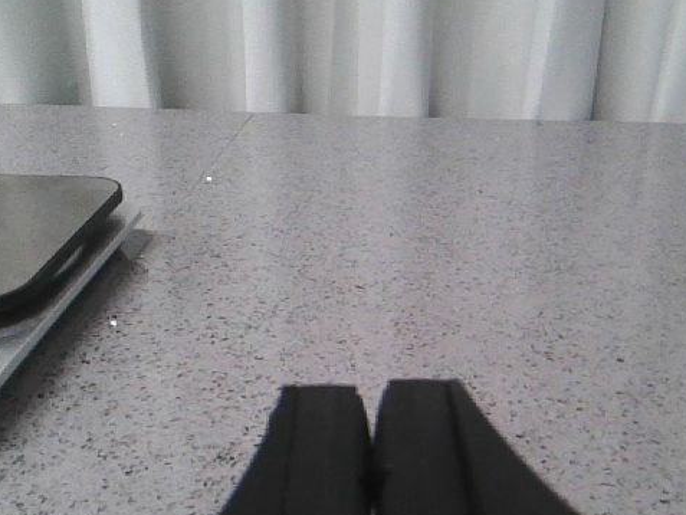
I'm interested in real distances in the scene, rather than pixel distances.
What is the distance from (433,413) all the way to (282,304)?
245mm

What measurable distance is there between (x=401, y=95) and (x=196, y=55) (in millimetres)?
207

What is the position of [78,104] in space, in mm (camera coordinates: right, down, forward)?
(-274, -159, 740)

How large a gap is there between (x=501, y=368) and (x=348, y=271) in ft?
0.360

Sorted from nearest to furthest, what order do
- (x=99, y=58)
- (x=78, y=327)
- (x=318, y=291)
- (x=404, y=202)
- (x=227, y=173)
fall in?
(x=78, y=327) < (x=318, y=291) < (x=404, y=202) < (x=227, y=173) < (x=99, y=58)

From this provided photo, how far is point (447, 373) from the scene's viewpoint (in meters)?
0.290

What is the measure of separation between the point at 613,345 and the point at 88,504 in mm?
219

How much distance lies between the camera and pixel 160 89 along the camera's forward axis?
0.700m

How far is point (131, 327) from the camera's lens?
0.321m

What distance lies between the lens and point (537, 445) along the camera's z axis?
0.251 metres

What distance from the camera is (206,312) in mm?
332

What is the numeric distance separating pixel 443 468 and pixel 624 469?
7.05 inches

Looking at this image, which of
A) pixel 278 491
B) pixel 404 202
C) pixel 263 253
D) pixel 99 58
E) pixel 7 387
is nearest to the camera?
pixel 278 491

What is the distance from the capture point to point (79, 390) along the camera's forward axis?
27.9 centimetres

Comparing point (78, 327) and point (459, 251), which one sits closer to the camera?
point (78, 327)

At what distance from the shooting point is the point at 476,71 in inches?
26.98

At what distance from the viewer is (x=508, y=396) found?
10.88 inches

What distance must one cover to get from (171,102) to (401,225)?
372 mm

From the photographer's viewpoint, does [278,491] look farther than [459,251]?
No

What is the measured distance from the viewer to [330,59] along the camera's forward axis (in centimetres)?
68.8

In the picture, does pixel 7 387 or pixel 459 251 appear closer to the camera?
pixel 7 387

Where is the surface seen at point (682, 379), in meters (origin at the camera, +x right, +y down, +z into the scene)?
(0.138, 0.049, 0.288)

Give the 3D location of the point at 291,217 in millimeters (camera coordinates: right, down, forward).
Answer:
(-32, -25, 440)
